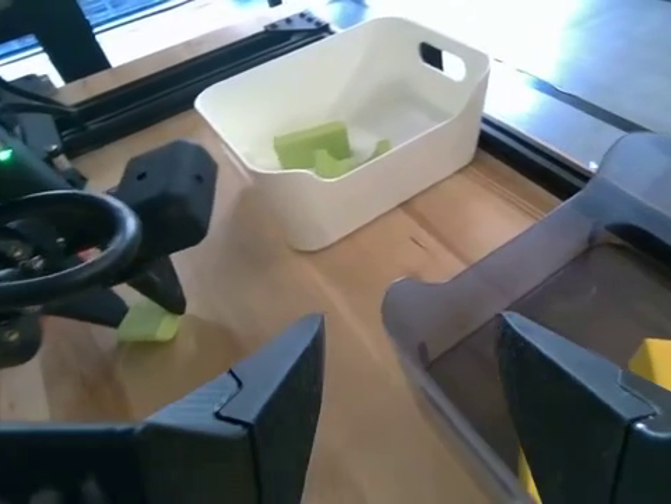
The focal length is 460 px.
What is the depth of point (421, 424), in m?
0.245
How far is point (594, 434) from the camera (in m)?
0.067
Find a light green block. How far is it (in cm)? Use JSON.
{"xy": [150, 324], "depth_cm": 28.9}
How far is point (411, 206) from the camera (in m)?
0.358
